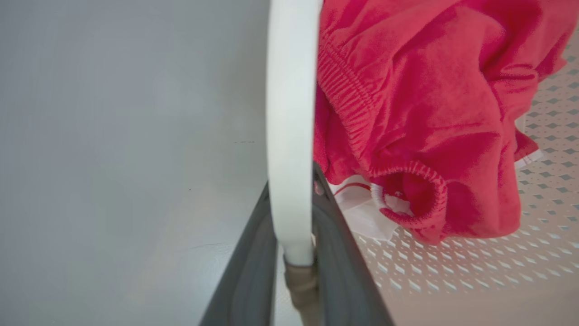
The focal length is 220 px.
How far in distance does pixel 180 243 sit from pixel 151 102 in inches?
4.62

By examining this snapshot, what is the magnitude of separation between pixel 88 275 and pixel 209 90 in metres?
0.181

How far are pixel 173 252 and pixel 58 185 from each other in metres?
0.102

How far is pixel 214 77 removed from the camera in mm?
175

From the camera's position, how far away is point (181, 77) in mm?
170

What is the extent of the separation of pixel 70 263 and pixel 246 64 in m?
0.215

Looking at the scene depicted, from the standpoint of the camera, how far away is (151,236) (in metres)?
0.179

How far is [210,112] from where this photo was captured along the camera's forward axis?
177 mm

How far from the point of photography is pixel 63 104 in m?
0.157

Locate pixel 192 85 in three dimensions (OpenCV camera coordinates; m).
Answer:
(-0.075, -0.054, 0.173)

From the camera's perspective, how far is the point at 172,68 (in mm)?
168

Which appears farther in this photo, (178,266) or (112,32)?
(178,266)

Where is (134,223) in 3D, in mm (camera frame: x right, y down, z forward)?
(-125, 56, 175)

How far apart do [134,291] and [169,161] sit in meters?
0.116

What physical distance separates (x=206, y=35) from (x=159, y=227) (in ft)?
0.521

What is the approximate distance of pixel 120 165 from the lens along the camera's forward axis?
0.169 metres

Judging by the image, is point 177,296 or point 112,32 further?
point 177,296

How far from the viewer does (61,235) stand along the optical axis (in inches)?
6.50

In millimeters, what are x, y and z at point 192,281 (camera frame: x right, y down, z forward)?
(-85, 111, 190)

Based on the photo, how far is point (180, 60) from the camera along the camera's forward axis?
0.554ft
